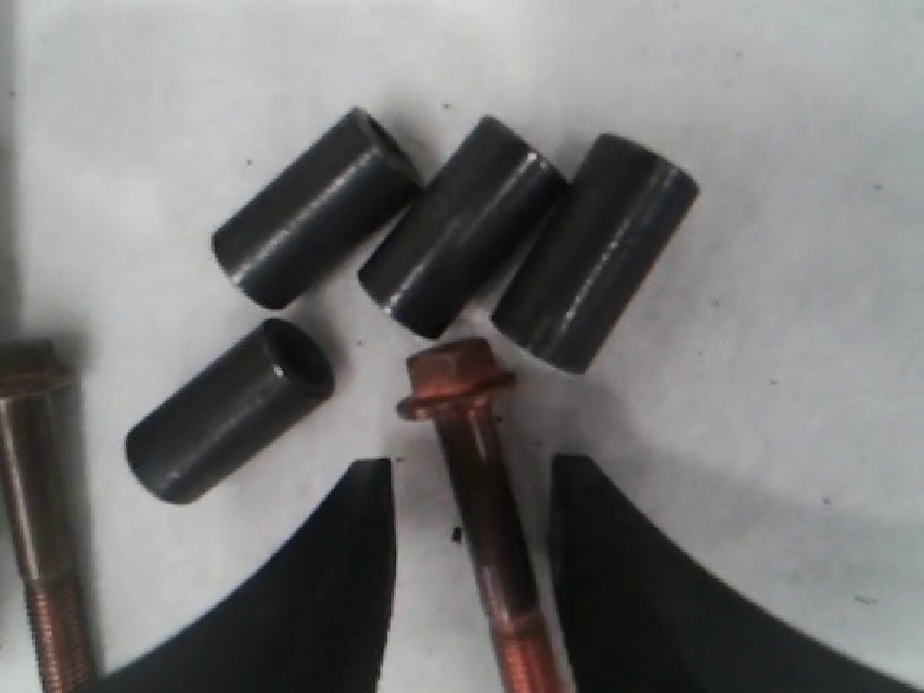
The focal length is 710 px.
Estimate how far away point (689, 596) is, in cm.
7.5
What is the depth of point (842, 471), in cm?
11.6
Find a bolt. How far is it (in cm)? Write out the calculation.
Location: (456, 378)
Opposite edges: (449, 344), (498, 665)
Apparent span = √((498 − 449)² + (665 − 344)²) = 325 px
Actual span ≈ 5.3 cm
Distance from the camera = focal length × actual span ÷ apparent span = 710 × 5.3 ÷ 325 = 11.6 cm
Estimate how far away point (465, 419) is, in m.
0.115
